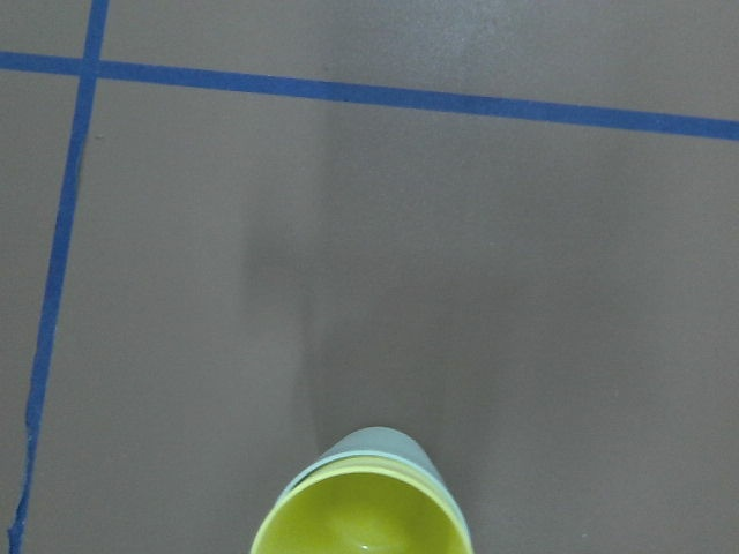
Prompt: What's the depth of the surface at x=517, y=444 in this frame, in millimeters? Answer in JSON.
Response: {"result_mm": 280}

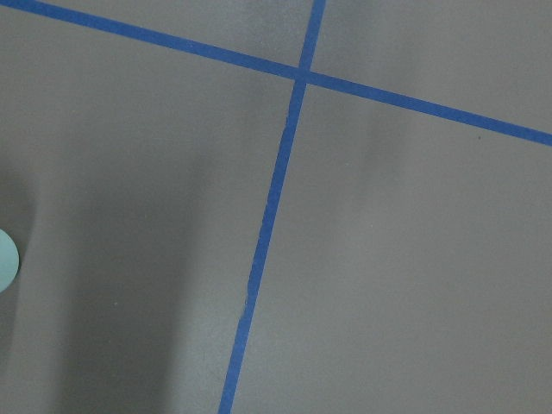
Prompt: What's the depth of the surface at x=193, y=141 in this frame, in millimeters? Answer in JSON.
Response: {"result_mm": 319}

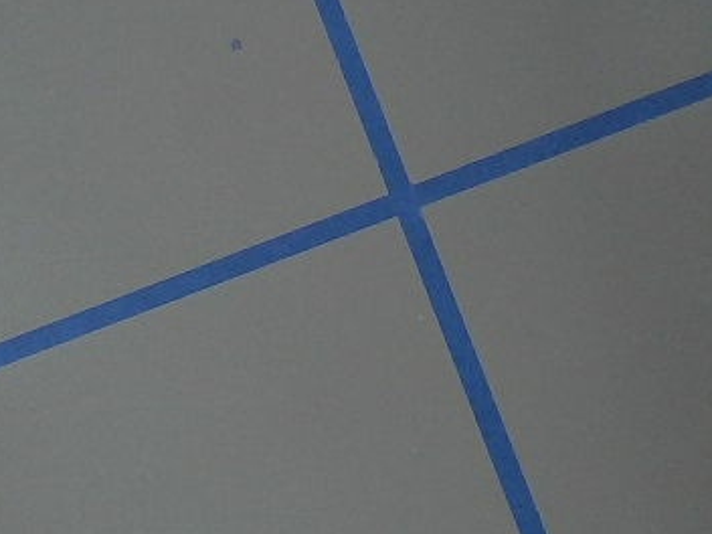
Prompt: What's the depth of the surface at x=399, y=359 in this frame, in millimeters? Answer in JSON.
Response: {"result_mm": 391}

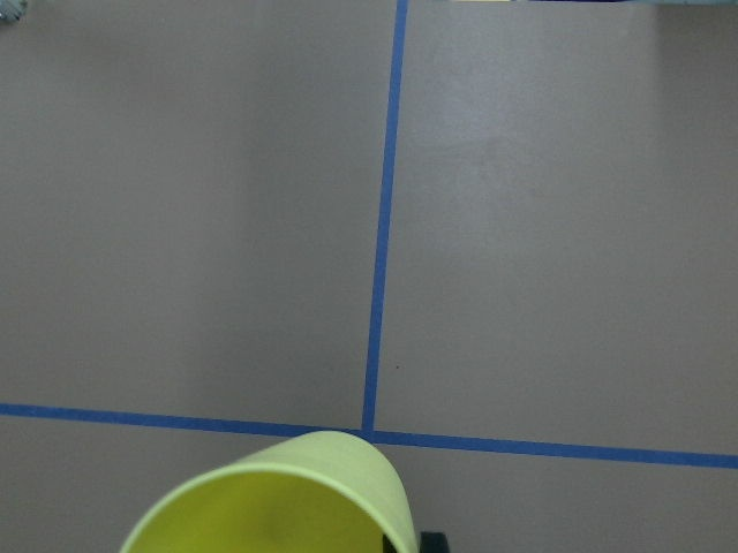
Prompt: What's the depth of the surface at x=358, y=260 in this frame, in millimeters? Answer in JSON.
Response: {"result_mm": 451}

